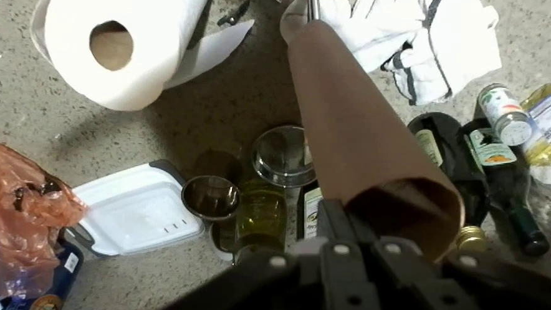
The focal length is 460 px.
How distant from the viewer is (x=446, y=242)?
174 mm

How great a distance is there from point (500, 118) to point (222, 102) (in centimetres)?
41.6

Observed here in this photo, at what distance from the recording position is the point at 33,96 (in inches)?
29.87

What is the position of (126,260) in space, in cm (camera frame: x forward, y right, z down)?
(96.5, -32.2, 22.8)

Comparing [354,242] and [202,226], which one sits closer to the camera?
[354,242]

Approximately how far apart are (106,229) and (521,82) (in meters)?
0.805

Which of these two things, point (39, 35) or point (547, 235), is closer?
point (39, 35)

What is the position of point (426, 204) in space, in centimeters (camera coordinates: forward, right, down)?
(18.5, 6.0, 2.0)

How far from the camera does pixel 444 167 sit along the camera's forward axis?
651mm

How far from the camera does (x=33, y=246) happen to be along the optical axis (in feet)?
2.781

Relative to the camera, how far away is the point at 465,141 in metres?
0.735

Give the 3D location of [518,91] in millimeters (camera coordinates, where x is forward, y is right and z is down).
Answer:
(725, 372, -96)

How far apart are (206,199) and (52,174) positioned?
0.317m

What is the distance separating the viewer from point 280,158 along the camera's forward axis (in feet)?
2.636

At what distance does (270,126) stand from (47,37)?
1.441 ft

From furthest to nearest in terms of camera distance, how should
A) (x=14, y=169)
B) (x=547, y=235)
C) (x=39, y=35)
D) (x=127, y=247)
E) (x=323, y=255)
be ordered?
(x=127, y=247), (x=14, y=169), (x=547, y=235), (x=39, y=35), (x=323, y=255)

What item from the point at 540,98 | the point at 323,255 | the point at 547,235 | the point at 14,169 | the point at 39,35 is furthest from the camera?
the point at 14,169

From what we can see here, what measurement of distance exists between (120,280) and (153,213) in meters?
0.163

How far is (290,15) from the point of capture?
64.4 cm

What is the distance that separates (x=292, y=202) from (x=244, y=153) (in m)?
0.128

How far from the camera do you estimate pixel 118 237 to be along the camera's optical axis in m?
0.954

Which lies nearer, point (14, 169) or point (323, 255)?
point (323, 255)

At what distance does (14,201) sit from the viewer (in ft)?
2.725
